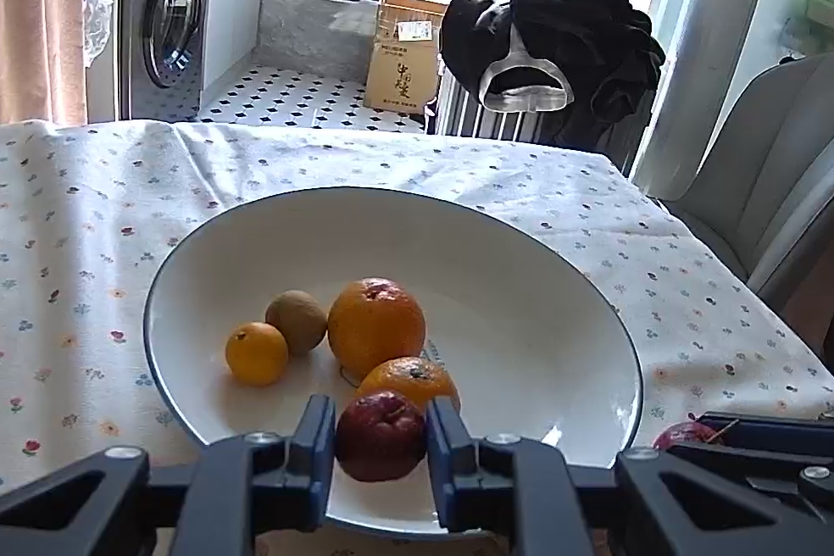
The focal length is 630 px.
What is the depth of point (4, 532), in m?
0.06
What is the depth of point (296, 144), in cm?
45.6
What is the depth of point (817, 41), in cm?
102.7
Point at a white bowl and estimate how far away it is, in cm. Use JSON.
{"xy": [539, 355], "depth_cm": 28.9}
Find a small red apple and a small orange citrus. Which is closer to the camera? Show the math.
Small red apple: at (379, 436), depth ≈ 13.2 cm
Small orange citrus: at (256, 347), depth ≈ 24.4 cm
Depths: 13.2 < 24.4
Answer: small red apple
